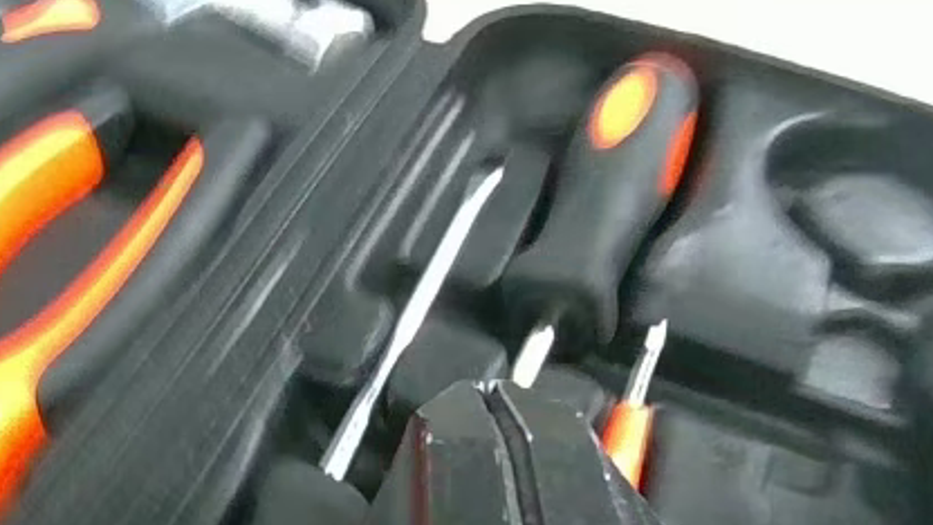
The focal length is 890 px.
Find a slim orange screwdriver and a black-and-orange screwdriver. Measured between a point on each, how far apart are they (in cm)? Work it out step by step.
Slim orange screwdriver: at (631, 447), depth ≈ 14.0 cm
Black-and-orange screwdriver: at (626, 155), depth ≈ 18.6 cm
Gap in the image plane ≈ 5.8 cm
Depth gap = 18.6 - 14.0 = 4.6 cm
Total distance = √(gap in the image plane² + depth gap²) = √(5.8² + 4.6²) = 7.4 cm
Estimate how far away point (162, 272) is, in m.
0.153
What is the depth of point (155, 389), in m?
0.138
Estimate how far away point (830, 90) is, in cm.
20.6
